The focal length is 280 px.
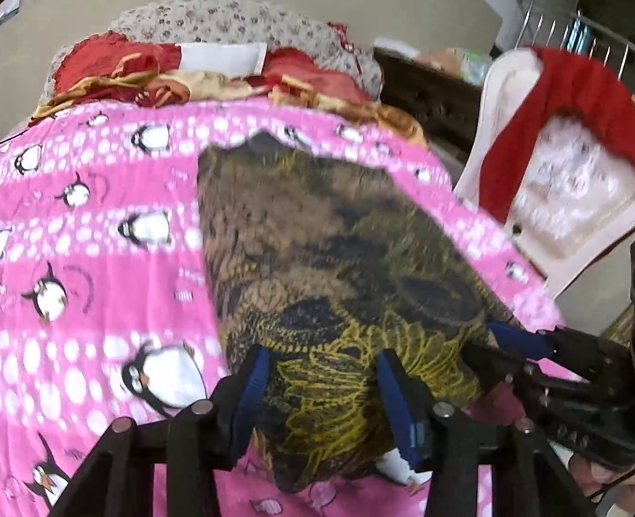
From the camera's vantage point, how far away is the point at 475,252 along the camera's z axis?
1.175ft

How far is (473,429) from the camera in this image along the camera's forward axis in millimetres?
59

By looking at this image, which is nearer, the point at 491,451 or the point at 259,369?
the point at 491,451

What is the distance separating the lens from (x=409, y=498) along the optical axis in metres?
0.099

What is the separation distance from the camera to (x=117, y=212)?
0.697 ft

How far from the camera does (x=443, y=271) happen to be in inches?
7.43

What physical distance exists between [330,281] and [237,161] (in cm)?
14.9

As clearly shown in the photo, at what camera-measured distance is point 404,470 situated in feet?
0.372

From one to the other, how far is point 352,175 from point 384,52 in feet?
4.446

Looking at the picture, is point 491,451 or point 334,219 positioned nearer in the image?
point 491,451

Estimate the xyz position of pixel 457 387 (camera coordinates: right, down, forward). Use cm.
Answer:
(8.1, 7.3, 13.6)

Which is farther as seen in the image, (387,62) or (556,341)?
(387,62)

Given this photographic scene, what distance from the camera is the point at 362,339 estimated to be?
12.3cm

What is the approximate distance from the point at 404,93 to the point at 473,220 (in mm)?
1066

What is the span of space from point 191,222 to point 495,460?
25.2 cm

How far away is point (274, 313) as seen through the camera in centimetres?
12.8

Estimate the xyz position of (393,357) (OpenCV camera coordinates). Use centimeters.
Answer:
(3.0, 3.9, 10.5)

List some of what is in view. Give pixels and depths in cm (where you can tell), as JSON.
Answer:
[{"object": "red cloth", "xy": [585, 93]}, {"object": "floral pillow", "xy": [223, 22]}, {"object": "pink penguin blanket", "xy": [80, 243], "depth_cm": 17.6}]
